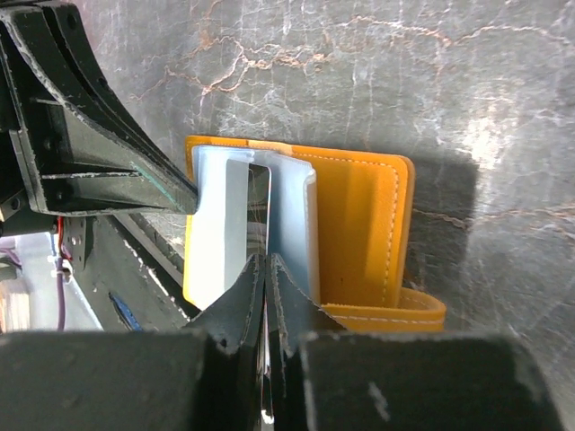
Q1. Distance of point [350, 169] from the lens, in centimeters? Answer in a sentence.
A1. From the lens, point [350, 169] is about 13.5 cm away.

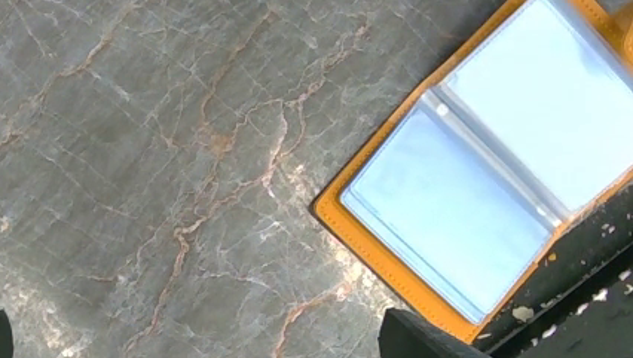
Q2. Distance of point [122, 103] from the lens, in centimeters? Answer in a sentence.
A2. From the lens, point [122, 103] is about 28.9 cm away.

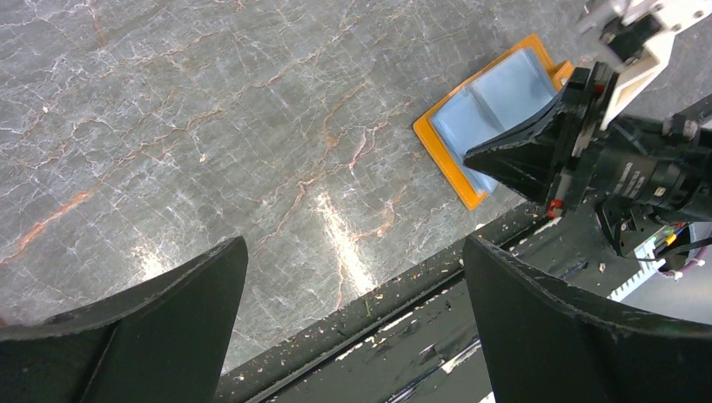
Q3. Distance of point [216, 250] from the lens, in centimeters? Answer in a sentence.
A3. From the lens, point [216, 250] is about 12.5 cm away.

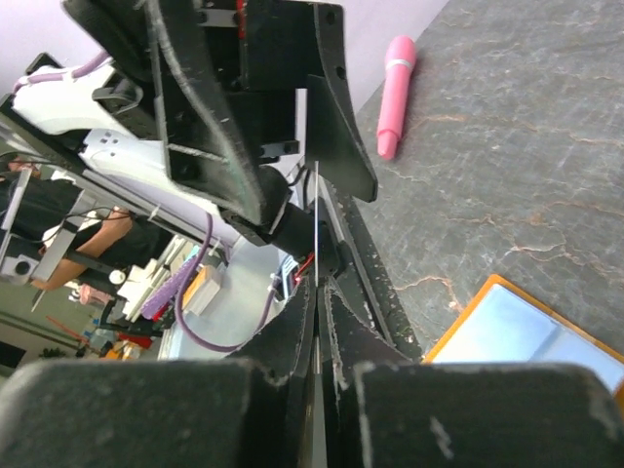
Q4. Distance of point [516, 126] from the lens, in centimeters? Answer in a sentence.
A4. From the lens, point [516, 126] is about 38.6 cm away.

